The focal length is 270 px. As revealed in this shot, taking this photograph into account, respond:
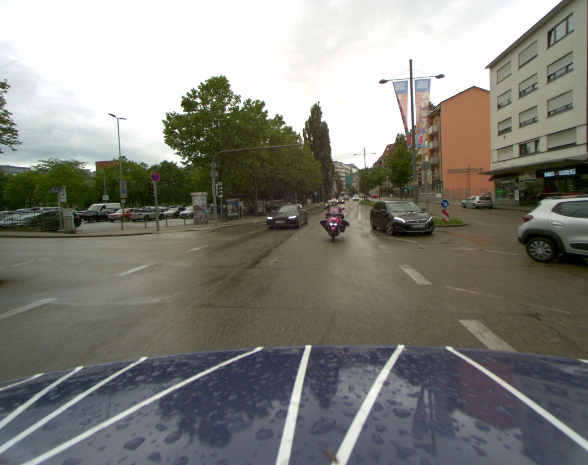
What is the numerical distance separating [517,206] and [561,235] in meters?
27.0

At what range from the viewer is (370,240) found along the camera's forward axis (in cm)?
1124

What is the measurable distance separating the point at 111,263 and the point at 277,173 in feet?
94.0

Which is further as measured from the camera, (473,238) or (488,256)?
(473,238)

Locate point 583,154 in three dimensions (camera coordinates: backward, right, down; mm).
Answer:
(-18944, 21851, -5816)

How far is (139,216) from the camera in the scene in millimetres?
32678

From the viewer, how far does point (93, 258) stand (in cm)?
979

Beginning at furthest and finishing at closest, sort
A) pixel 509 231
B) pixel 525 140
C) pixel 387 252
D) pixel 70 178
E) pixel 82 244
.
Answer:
pixel 70 178 → pixel 525 140 → pixel 82 244 → pixel 509 231 → pixel 387 252

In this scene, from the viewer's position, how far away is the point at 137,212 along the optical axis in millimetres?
32743

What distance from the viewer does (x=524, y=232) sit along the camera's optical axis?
6.16 m

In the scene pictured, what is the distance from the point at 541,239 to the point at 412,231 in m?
4.80

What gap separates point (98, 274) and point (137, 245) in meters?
5.58

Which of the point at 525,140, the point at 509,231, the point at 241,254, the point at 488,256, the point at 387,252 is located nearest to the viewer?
the point at 488,256

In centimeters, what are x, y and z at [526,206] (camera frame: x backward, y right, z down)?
(-2566, 2300, -262)

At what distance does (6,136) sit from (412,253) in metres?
30.3

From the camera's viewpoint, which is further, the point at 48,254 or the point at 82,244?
the point at 82,244

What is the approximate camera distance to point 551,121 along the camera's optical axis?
21570 mm

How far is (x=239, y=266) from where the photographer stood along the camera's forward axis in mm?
7797

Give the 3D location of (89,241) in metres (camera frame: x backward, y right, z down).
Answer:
(-14.67, -10.30, 0.39)

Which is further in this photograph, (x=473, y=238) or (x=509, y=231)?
(x=509, y=231)

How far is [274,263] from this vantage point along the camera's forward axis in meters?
7.95

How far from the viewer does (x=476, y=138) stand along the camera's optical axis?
44.8 meters

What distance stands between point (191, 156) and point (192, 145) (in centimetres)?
206
